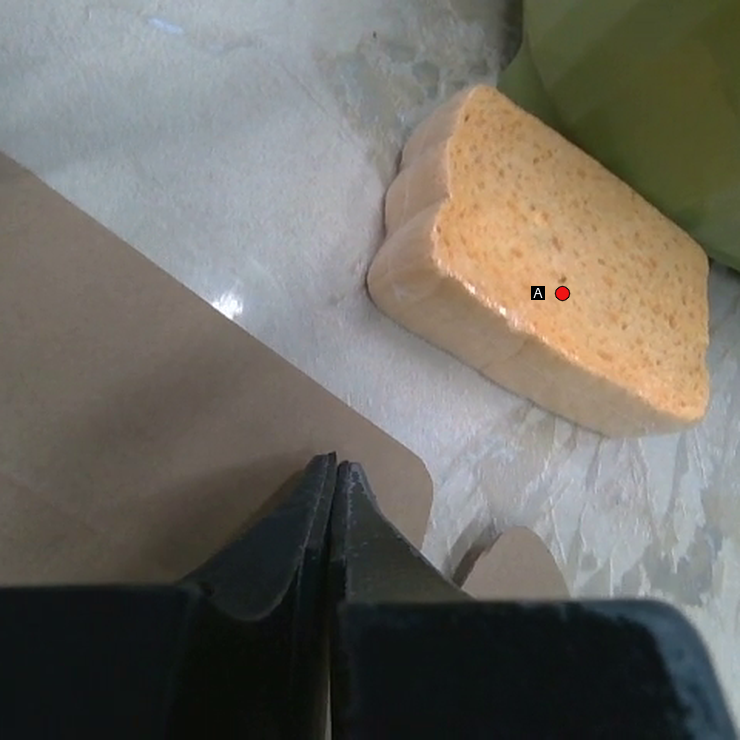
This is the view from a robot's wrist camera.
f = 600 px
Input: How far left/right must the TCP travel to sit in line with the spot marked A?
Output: 6.1cm right
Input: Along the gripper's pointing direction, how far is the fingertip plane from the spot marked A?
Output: about 4.6cm
